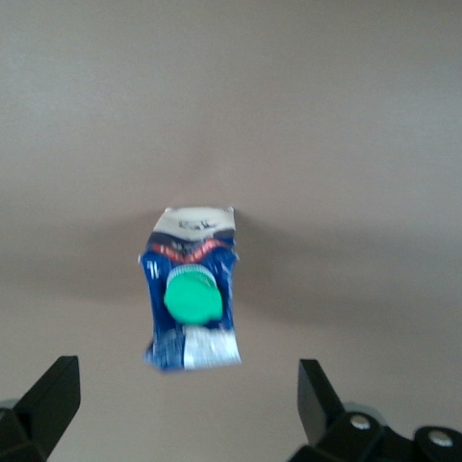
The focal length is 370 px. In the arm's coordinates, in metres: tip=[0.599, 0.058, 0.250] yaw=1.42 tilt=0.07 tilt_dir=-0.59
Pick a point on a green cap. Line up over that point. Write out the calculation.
Green cap: pixel (192, 298)
Spot straight below the gripper: (201, 313)
Offset right in the image ≈ -0.005 m
Offset up in the image ≈ 0.009 m
Image right, in the arm's axes = (cos(yaw), sin(yaw)) = (cos(1.42), sin(1.42)) = (0.150, 0.989)
Image up, in the arm's axes = (-sin(yaw), cos(yaw)) = (-0.989, 0.150)
Move = offset right * image right + offset up * image up = -0.005 * (0.150, 0.989) + 0.009 * (-0.989, 0.150) = (-0.010, -0.004) m
New position = tip + move = (0.599, 0.058) + (-0.010, -0.004) = (0.589, 0.054) m
Distance to move = sqrt((-0.010)^2 + (-0.004)^2) = 0.011 m
Already lined up (within 0.02 m)? 0.011 < 0.02, so yes
